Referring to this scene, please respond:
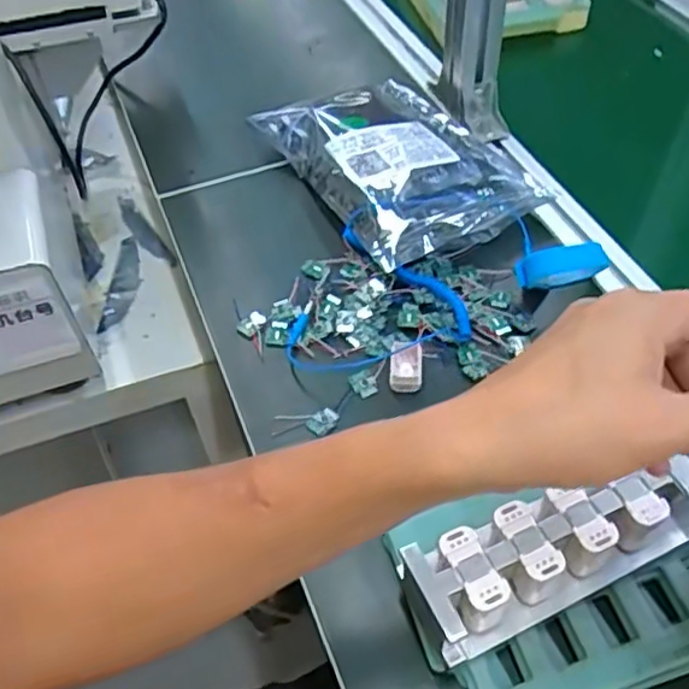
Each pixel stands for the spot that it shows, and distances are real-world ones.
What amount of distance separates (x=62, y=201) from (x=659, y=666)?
0.700m

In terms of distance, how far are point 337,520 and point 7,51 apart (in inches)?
23.72

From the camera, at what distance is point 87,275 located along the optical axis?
71.6 cm

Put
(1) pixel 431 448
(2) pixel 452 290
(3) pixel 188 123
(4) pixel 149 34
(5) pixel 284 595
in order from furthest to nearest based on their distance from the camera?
(5) pixel 284 595, (3) pixel 188 123, (4) pixel 149 34, (2) pixel 452 290, (1) pixel 431 448

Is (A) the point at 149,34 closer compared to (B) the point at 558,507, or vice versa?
(B) the point at 558,507

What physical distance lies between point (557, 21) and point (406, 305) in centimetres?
48.6

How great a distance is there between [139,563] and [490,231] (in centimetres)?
40.5

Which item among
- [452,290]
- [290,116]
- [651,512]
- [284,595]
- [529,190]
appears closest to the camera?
[651,512]

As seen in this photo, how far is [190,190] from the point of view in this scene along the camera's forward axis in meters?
0.662

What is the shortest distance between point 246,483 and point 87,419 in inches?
16.01

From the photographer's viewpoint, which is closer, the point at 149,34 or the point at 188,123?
the point at 149,34

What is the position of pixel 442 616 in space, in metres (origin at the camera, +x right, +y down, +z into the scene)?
(0.048, 0.133, 0.339)

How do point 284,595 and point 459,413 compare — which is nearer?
point 459,413

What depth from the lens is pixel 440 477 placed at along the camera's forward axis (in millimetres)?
269

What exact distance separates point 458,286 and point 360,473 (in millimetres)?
314

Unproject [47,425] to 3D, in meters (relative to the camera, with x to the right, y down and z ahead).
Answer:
(-0.262, 0.072, 0.632)

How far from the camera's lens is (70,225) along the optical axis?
749 millimetres

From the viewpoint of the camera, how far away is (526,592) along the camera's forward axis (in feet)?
1.214

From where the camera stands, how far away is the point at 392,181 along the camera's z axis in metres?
0.594

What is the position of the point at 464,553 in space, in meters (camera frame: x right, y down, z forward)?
(0.061, 0.107, 0.357)

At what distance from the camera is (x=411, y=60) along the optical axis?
86.2 centimetres

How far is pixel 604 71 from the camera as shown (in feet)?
2.854

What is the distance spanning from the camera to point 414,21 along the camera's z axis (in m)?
0.985
